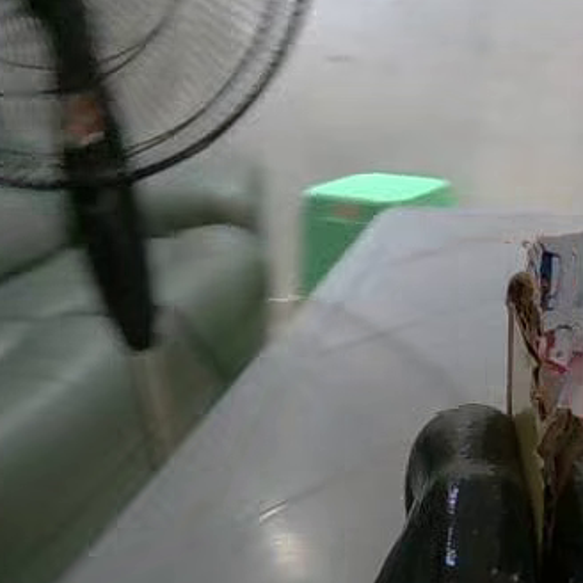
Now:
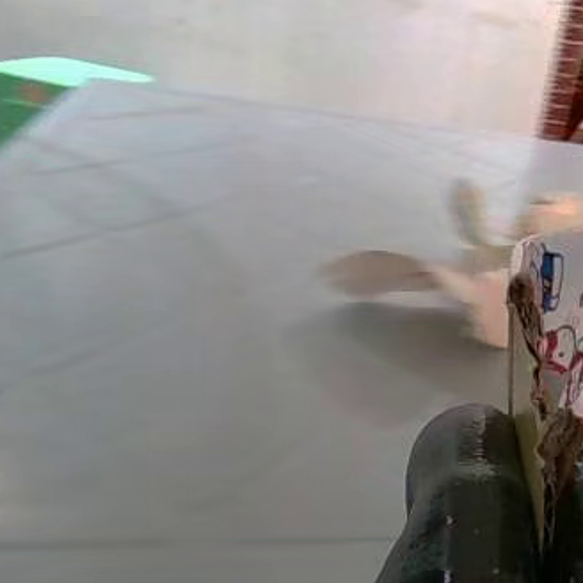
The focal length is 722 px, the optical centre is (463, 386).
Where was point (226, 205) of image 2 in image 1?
hidden
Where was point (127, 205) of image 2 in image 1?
[427, 395]
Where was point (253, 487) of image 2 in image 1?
out of view
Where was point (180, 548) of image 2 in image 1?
out of view
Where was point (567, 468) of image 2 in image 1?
on the gripper
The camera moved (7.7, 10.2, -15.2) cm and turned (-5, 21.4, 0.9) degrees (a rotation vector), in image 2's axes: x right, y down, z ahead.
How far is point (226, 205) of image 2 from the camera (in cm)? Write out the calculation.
In image 1: hidden, so can't triangulate
Depth ≈ 54.3 cm
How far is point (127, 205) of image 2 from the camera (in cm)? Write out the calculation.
In image 1: (427, 395)
Lens distortion: small
Corrected for the turn = (427, 395) rotated by (5, -21.4, -0.9) degrees = (137, 332)
Shift in y = 332 − 205 = 127 px
Pixels from centre = 332 − 386 = -54 px
Depth = (focal length × move down − pixels from centre × move ahead) / shift = (722 × 10.2 − (-54) × (-15.2)) / 127 = (7364.4 − 820.8) / 127 = 6543.6 / 127 = 51.5 cm
